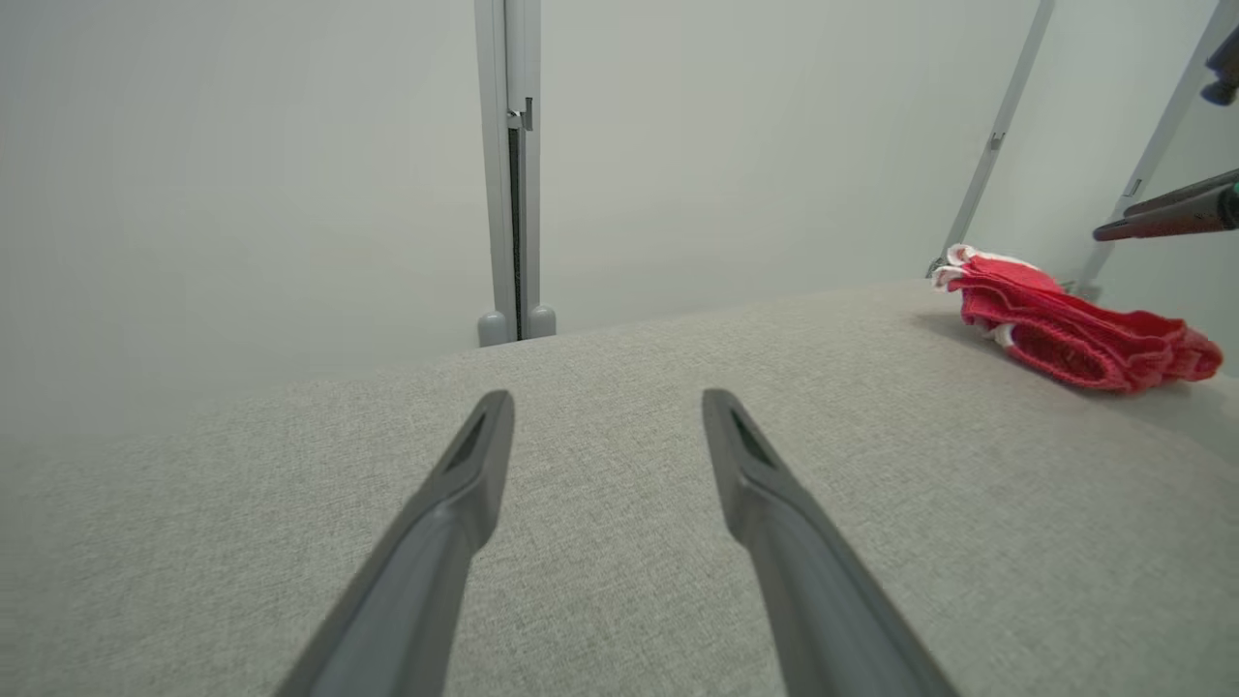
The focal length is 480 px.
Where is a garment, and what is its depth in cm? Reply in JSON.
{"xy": [1065, 330], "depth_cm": 31.7}
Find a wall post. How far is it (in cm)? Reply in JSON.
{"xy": [513, 195], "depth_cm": 60.8}
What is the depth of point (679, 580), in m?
0.168
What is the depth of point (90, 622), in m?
0.141
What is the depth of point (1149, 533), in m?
0.202
